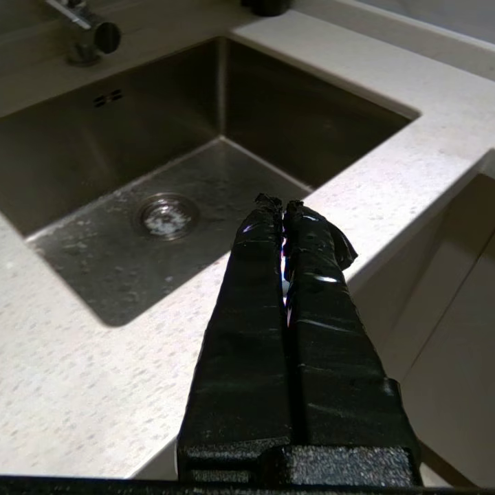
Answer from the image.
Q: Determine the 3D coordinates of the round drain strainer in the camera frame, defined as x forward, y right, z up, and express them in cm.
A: 77.2, -11.9, 7.5
